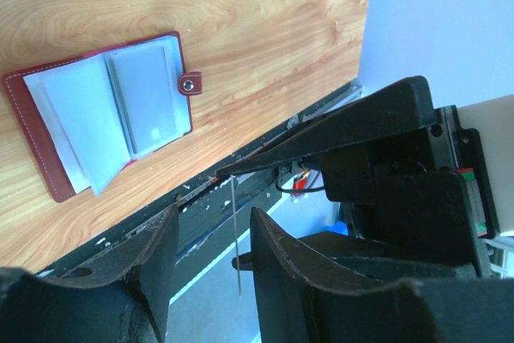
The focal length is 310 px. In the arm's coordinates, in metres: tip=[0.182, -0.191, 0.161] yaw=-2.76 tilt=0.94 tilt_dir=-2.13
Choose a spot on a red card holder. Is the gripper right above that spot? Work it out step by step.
Red card holder: pixel (27, 113)
Spot straight below the gripper: (83, 151)
Gap right in the image ≈ -0.026 m
Gap up in the image ≈ 0.029 m
Image right, in the arm's axes = (cos(yaw), sin(yaw)) = (cos(-2.76), sin(-2.76)) = (-0.928, -0.372)
Image up, in the arm's axes = (-sin(yaw), cos(yaw)) = (0.372, -0.928)
Move = gap right * image right + gap up * image up = -0.026 * (-0.928, -0.372) + 0.029 * (0.372, -0.928) = (0.035, -0.017) m
Target = tip + move = (0.182, -0.191) + (0.035, -0.017) = (0.217, -0.208) m
Length of the move = sqrt(0.035^2 + (-0.017)^2) = 0.039 m
Lined up (within 0.02 m)? 0.039 >= 0.02, so no
